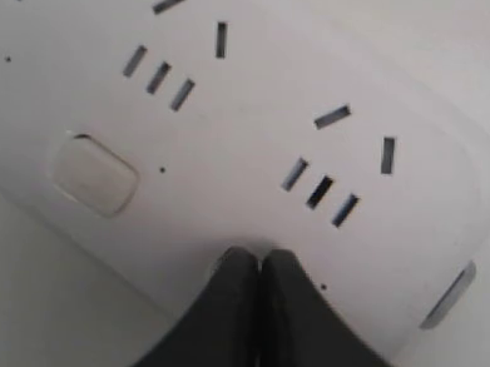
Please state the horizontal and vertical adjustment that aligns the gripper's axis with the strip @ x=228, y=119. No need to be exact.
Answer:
It's 1 centimeter to the left and 4 centimeters up.
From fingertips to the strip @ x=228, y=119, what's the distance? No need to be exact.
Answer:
Close to 4 centimeters.
